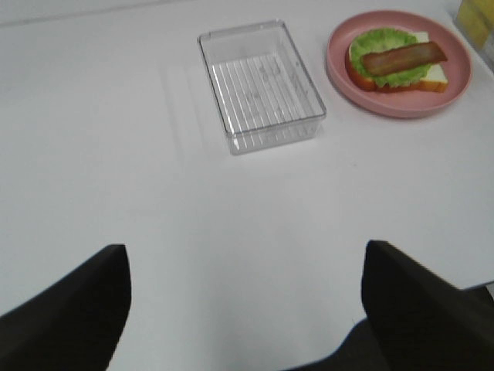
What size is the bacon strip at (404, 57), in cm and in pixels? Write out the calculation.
True size: about 11.8 cm
Opposite edges: (364, 66), (441, 50)
Apparent size = sqrt((441 - 364)^2 + (66 - 50)^2) = 79 px
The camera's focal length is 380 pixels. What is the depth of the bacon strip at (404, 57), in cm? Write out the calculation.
Distance from the camera = focal length * true size / apparent size = 380 * 11.8 / 79 = 56.8 cm
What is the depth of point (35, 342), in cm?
6.9
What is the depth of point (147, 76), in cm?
58.2
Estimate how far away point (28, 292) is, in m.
0.408
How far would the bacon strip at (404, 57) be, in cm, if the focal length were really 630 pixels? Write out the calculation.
Distance from the camera = focal length * true size / apparent size = 630 * 11.8 / 79 = 94.1 cm
